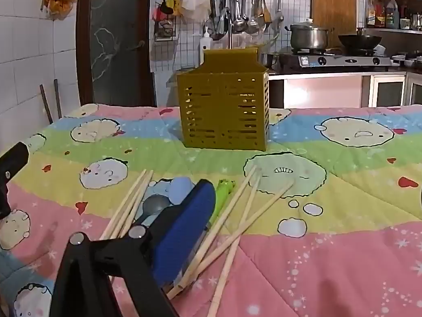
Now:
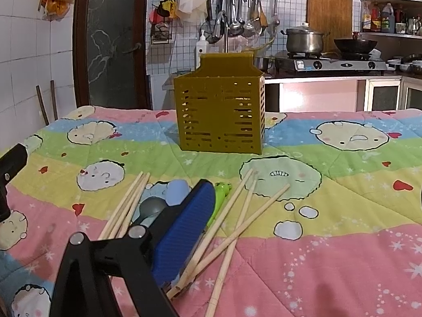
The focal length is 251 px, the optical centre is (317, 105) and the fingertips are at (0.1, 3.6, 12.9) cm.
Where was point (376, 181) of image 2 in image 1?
[382, 178]
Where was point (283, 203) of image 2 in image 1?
[287, 201]
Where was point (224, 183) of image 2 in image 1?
[228, 180]
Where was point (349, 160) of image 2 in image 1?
[354, 157]
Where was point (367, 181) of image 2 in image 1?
[372, 178]
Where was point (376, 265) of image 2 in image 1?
[382, 263]
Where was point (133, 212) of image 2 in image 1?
[136, 210]
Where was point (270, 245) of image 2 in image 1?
[274, 243]
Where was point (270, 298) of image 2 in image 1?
[273, 296]
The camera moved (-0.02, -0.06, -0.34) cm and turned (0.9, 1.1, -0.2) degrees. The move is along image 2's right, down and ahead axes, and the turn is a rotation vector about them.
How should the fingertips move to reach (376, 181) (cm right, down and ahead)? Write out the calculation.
Match in image 1: (382, 178)
Lens distortion: small
Corrected for the turn = (382, 178) rotated by (-0.9, -1.1, 0.2) degrees = (377, 182)
Parallax in x = 377 - 376 = 1 px, too small to triangulate
Depth by eye: about 31.9 cm
Right of the camera: about 8.0 cm
Down from the camera: about 10.1 cm
From the fingertips = (right, down, depth) - fingertips = (8.0, 10.1, 31.9) - (0.1, 3.6, 12.9) = (7.9, 6.5, 19.0) cm
If I closed now, would that point be between the fingertips? no
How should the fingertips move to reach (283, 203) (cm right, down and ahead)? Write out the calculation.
Match in image 1: (287, 201)
Lens distortion: small
Corrected for the turn = (287, 201) rotated by (-0.9, -1.1, 0.2) degrees = (282, 206)
Parallax in y = 206 - 203 = 3 px, too small to triangulate
Depth by eye: about 27.4 cm
Right of the camera: about -3.9 cm
Down from the camera: about 11.4 cm
From the fingertips = (right, down, depth) - fingertips = (-3.9, 11.4, 27.4) - (0.1, 3.6, 12.9) = (-4.0, 7.8, 14.5) cm
If I closed now, would that point be between the fingertips? no
